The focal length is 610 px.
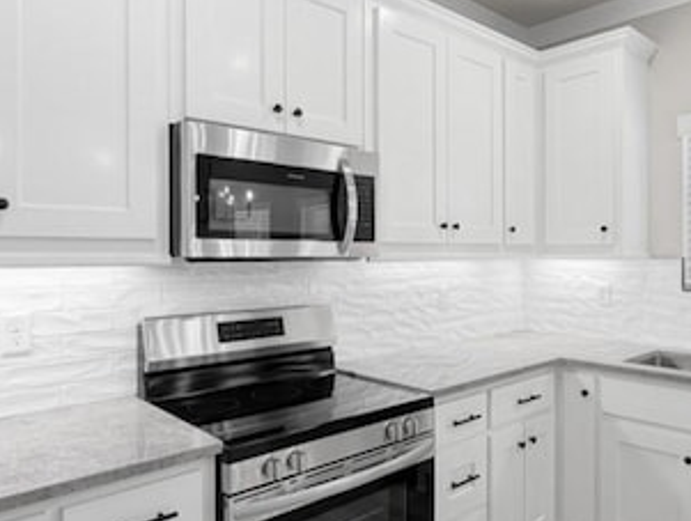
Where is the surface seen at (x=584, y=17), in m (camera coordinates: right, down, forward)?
(1.40, -1.41, 3.40)

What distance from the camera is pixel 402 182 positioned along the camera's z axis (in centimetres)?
258

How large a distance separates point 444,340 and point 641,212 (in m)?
1.23

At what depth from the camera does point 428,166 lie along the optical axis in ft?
8.76

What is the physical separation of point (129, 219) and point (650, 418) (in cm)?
215

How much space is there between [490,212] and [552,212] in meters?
0.47

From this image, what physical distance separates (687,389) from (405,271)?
1344 mm

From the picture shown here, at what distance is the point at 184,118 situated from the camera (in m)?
1.93

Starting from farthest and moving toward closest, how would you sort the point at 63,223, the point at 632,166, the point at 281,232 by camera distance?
the point at 632,166 → the point at 281,232 → the point at 63,223

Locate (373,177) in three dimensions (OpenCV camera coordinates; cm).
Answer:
(12, -32, 235)

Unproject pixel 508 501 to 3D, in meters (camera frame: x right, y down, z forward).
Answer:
(0.72, 1.04, 2.58)

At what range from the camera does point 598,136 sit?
9.87ft

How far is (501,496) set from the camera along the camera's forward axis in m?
2.55

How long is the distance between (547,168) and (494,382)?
1.33m

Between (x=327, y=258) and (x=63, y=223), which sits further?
(x=327, y=258)

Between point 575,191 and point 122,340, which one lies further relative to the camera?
point 575,191

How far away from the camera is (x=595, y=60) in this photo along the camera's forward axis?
119 inches

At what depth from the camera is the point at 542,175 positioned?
324cm

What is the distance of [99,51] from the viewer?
1.80 m

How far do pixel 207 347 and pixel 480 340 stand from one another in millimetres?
1648

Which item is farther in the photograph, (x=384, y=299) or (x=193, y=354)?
(x=384, y=299)

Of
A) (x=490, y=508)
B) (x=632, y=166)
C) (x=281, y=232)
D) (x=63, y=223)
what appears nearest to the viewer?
(x=63, y=223)

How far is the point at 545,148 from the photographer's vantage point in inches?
127
